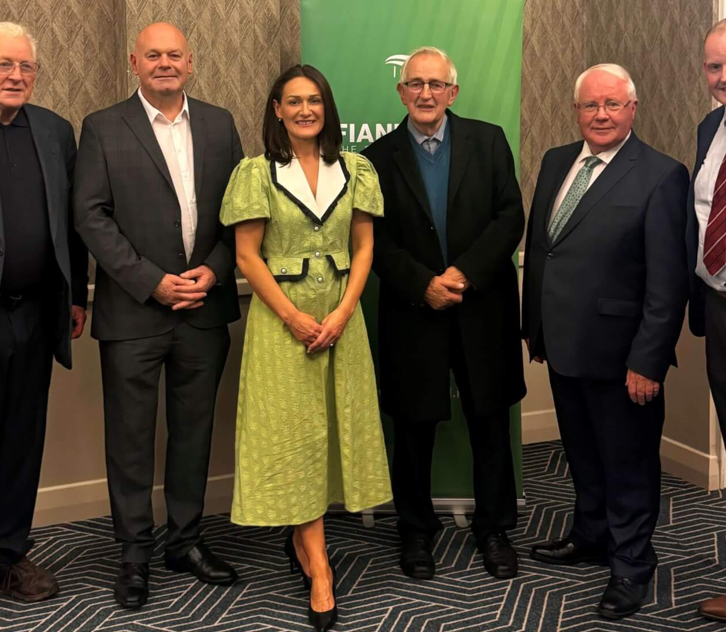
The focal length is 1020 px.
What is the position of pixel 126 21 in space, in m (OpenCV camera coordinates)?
(-0.91, -1.13, 3.89)

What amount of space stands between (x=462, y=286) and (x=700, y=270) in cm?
78

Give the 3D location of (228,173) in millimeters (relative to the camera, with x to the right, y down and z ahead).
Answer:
(-447, -473, 3385)

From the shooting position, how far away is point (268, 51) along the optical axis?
4116mm

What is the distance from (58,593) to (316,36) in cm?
221

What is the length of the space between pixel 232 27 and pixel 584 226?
1.74 metres

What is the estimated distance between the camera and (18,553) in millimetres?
3390

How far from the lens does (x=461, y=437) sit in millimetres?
4134

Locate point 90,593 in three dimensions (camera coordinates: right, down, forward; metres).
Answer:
(-0.91, 0.92, 3.43)

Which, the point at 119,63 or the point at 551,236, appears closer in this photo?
the point at 551,236

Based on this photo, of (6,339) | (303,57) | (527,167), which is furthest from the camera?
(527,167)

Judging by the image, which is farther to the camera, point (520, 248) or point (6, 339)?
point (520, 248)

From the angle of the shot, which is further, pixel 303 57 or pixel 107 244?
pixel 303 57

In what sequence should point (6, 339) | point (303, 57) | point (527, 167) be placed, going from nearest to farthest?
point (6, 339), point (303, 57), point (527, 167)

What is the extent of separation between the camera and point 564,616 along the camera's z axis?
3.19m

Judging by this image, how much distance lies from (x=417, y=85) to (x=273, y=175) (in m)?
0.63

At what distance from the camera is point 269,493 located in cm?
317

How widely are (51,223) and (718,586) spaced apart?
2.46 m

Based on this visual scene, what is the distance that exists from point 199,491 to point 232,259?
811 mm

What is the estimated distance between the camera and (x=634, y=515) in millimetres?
3233

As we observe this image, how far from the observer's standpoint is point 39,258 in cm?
318

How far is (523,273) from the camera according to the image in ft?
11.5

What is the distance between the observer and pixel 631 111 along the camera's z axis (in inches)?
123
